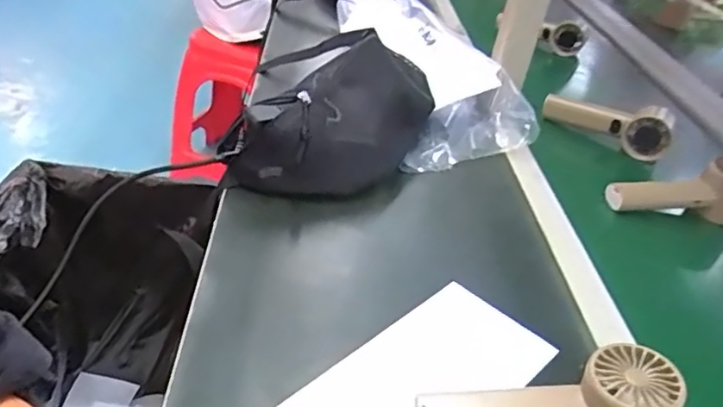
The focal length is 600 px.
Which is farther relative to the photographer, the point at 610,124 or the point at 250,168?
the point at 610,124

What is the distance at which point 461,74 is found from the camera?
2.532 ft

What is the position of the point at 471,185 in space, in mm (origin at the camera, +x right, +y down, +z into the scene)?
(116, -19, 631)

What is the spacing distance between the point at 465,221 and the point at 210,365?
280mm

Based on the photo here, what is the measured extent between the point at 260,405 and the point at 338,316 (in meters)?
0.098

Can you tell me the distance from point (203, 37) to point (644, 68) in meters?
1.092

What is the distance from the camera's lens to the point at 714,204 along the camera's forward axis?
0.634 metres

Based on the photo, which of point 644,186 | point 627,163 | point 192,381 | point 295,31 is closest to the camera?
point 192,381

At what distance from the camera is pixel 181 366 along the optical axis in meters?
0.408

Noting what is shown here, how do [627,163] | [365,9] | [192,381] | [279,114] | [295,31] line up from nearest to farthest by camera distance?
[192,381] < [279,114] < [627,163] < [365,9] < [295,31]

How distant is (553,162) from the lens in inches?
29.70

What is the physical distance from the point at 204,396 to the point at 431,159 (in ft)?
1.234

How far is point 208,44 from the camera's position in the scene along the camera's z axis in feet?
5.151

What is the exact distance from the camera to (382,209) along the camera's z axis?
58.2 centimetres

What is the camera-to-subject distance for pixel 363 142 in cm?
59.6

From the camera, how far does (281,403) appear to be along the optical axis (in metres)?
0.392

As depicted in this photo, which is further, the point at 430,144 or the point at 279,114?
the point at 430,144

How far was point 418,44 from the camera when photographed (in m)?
0.794

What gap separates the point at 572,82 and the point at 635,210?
498mm

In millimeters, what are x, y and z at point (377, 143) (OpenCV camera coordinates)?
(16, -60, 600)

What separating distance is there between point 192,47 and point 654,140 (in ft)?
4.027

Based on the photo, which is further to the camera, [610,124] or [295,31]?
[295,31]

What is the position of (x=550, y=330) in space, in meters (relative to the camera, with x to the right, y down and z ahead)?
(0.145, 0.098, 0.458)
